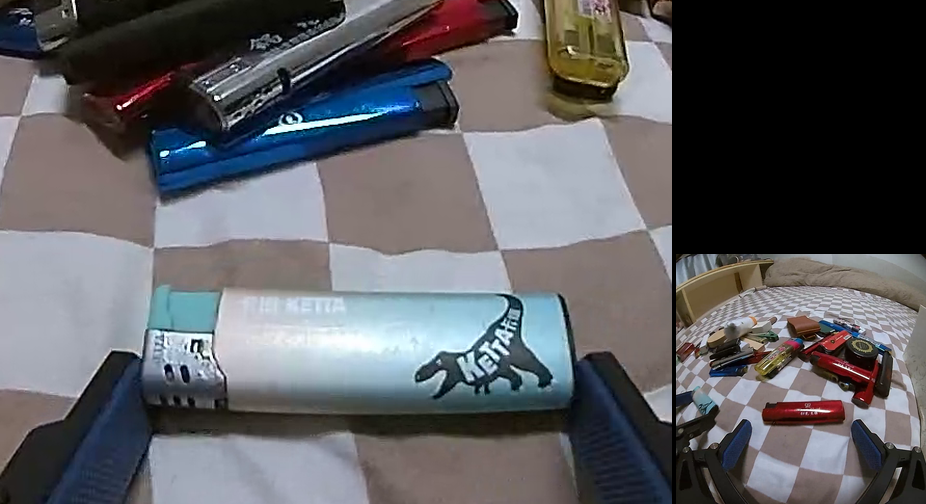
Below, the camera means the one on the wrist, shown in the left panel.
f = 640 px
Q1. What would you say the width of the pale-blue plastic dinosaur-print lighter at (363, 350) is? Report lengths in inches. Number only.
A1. 0.9

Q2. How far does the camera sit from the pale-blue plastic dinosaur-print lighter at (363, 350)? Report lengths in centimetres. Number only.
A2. 11.0

